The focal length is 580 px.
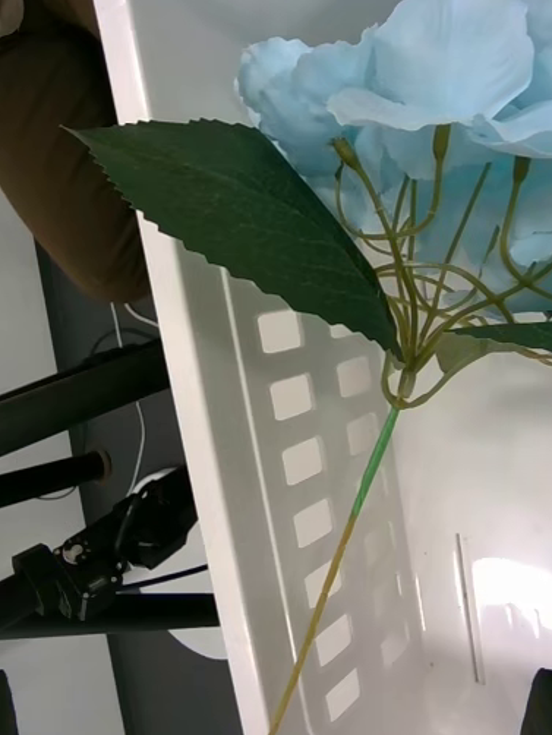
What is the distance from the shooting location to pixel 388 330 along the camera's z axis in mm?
159

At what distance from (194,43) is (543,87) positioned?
0.115 m

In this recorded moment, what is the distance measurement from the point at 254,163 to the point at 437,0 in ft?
0.195

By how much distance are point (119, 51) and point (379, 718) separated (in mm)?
281

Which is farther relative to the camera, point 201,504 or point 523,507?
point 523,507

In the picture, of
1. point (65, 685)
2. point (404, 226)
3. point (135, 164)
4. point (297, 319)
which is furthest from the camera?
point (65, 685)

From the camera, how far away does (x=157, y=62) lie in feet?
0.616

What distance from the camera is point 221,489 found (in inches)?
7.59

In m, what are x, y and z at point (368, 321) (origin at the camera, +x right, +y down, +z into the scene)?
(0.025, -0.012, 0.155)

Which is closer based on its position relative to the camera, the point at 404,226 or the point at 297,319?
the point at 404,226

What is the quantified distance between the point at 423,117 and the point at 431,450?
15.5 centimetres

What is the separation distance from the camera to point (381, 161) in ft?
0.519

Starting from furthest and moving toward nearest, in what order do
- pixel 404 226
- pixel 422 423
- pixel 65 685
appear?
pixel 65 685
pixel 422 423
pixel 404 226

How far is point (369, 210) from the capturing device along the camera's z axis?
0.175 metres

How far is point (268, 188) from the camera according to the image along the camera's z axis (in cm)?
15.5

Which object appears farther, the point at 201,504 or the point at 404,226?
the point at 201,504

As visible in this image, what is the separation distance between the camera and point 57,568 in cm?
41.0

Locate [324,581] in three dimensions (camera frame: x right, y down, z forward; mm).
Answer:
(19, 86, 225)

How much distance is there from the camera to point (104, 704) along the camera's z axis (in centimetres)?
201.0

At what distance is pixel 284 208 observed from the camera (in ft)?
0.502

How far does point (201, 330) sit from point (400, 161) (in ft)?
0.263

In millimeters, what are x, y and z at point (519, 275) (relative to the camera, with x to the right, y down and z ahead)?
(68, -25, 162)

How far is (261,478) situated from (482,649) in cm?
14.3
